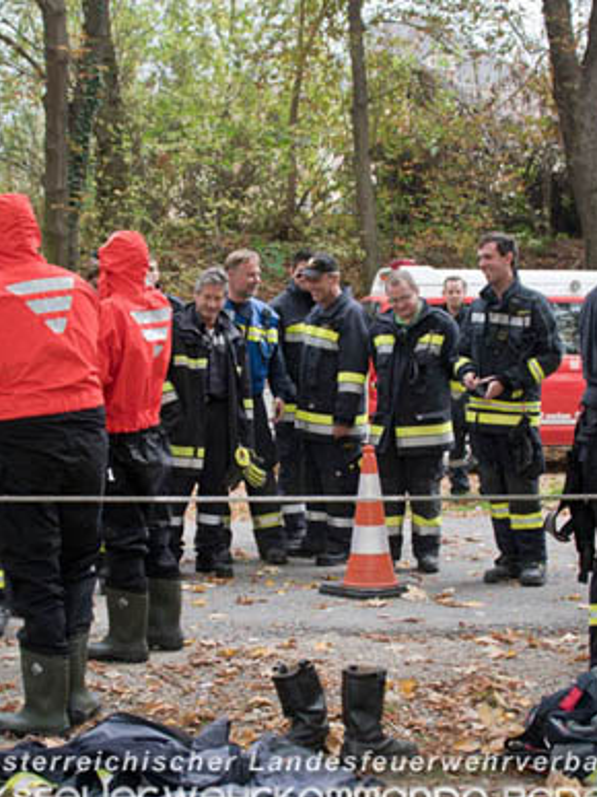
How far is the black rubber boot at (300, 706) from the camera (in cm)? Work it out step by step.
Edges: (292, 662), (315, 751)
Physical span ≈ 38.2 cm
Apparent span = sqrt((315 - 292)^2 + (751 - 662)^2) = 92 px
Focal length ≈ 1220 px
Distance = focal length * physical span / apparent span = 1220 * 38.2 / 92 = 506.6 cm
